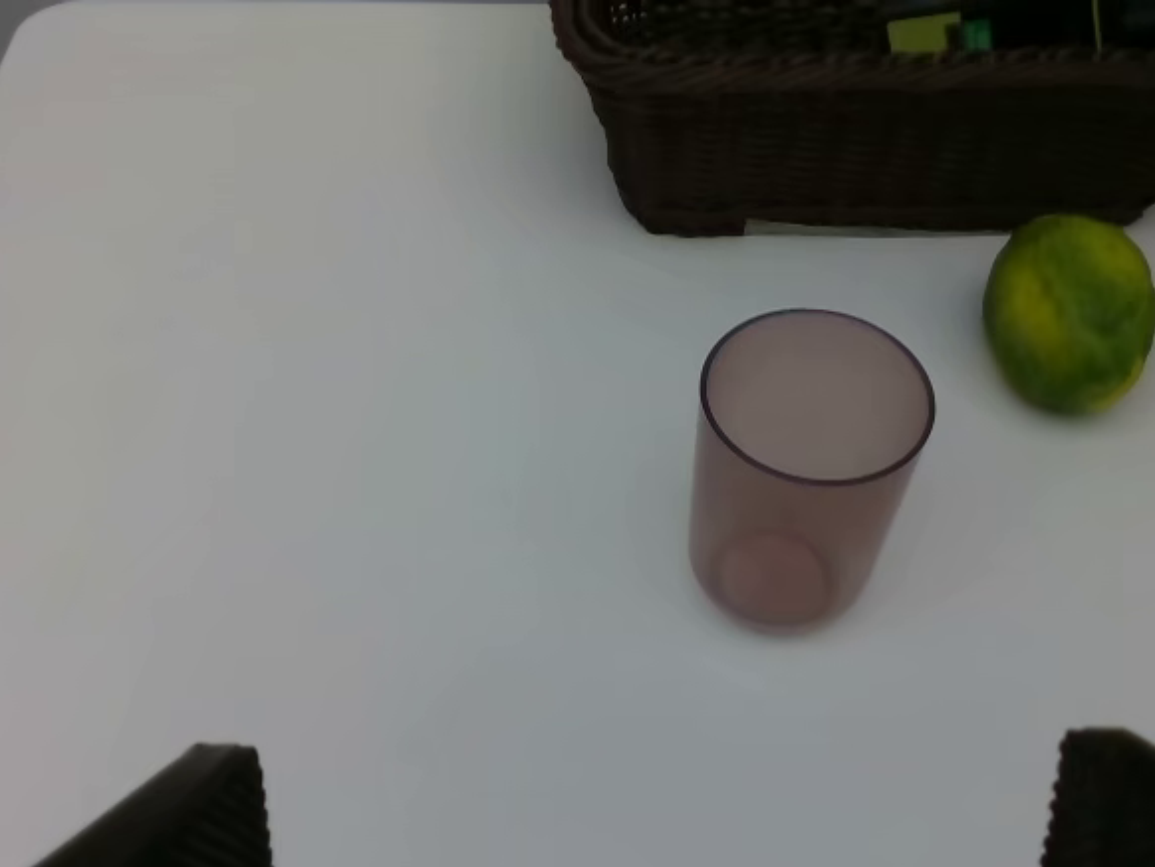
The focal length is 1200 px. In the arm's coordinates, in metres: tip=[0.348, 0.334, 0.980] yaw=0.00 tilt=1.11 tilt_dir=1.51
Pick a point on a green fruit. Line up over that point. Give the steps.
Green fruit: pixel (1070, 316)
Going straight down, the gripper lands: below the picture
Offset right in the picture: about 0.176 m
Offset up in the picture: about 0.265 m
Picture right, in the arm's axes = (cos(yaw), sin(yaw)) = (cos(0.00), sin(0.00)) = (1.000, 0.000)
Picture up, in the arm's axes = (-sin(yaw), cos(yaw)) = (0.000, 1.000)
Move = offset right * picture right + offset up * picture up = 0.176 * (1.000, 0.000) + 0.265 * (0.000, 1.000) = (0.176, 0.265) m
New position = tip + move = (0.348, 0.334) + (0.176, 0.265) = (0.524, 0.599) m
Distance to move = sqrt(0.176^2 + 0.265^2) = 0.318 m
Lined up already (within 0.02 m)? 0.318 >= 0.02, so no
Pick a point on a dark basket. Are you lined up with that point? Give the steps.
Dark basket: pixel (894, 149)
Going straight down, the gripper lands: below the picture
Offset right in the picture: about 0.125 m
Offset up in the picture: about 0.354 m
Picture right, in the arm's axes = (cos(yaw), sin(yaw)) = (cos(0.00), sin(0.00)) = (1.000, 0.000)
Picture up, in the arm's axes = (-sin(yaw), cos(yaw)) = (0.000, 1.000)
Move = offset right * picture right + offset up * picture up = 0.125 * (1.000, 0.000) + 0.354 * (0.000, 1.000) = (0.125, 0.354) m
New position = tip + move = (0.348, 0.334) + (0.125, 0.354) = (0.473, 0.688) m
Distance to move = sqrt(0.125^2 + 0.354^2) = 0.375 m
Lined up (within 0.02 m)? 0.375 >= 0.02, so no
